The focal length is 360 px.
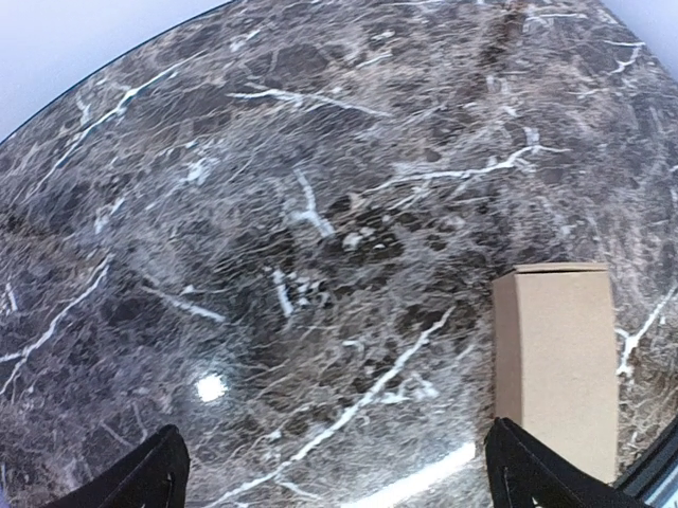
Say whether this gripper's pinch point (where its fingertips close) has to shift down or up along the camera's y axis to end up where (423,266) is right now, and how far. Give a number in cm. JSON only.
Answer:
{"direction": "up", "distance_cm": 4.5}

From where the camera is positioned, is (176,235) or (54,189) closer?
(176,235)

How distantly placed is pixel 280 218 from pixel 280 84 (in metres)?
0.15

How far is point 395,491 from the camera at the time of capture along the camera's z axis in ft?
0.79

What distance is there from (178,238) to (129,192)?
8.2 cm

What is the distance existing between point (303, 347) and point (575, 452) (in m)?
0.23

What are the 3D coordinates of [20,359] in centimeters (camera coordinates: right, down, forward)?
(-33.0, 11.1, 27.9)

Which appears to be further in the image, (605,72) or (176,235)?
(605,72)

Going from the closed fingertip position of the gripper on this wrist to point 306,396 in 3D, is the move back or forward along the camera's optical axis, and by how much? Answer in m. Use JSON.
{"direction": "forward", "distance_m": 0.174}

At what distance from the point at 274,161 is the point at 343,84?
0.11 m

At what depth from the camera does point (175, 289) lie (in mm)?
293

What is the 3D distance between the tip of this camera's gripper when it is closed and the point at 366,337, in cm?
18.7

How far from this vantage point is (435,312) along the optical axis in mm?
279

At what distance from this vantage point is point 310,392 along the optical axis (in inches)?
10.51

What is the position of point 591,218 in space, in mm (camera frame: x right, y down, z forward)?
(259, -36, 295)

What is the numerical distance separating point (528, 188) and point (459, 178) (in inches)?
2.79

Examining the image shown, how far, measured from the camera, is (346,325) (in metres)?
0.28

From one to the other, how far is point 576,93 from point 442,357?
35.1cm

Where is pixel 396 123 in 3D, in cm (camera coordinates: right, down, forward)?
(6.4, -12.6, 32.8)

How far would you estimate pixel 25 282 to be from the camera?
0.30m

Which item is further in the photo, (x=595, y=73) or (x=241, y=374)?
(x=595, y=73)

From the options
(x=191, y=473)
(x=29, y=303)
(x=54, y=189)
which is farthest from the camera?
(x=54, y=189)

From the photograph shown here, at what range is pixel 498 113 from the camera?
32.9cm

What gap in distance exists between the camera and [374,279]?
0.948 ft

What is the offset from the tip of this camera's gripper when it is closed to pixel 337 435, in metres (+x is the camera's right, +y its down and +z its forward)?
(0.003, 0.085, 0.165)

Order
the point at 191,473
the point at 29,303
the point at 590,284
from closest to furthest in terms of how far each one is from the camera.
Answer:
the point at 590,284 → the point at 191,473 → the point at 29,303

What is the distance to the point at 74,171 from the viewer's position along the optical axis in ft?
1.10
